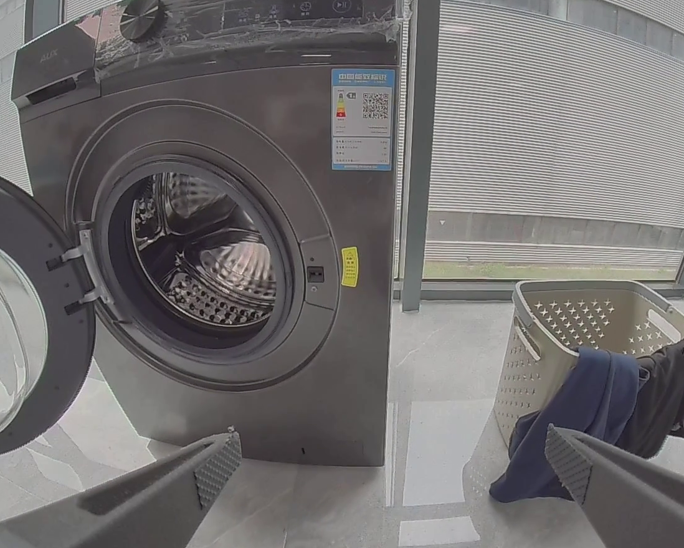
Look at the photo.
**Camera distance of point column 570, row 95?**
903 millimeters.

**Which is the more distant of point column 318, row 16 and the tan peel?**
No tan peel visible.

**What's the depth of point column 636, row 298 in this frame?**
582 millimeters.

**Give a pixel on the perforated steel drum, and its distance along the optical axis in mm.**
column 205, row 250, 744 millimeters

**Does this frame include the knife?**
No.

